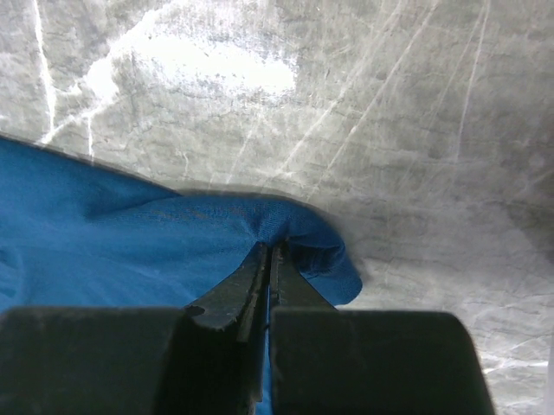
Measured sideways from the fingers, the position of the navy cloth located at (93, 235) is 97 millimetres to the left.
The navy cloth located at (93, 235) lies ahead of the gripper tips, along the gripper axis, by 21 millimetres.
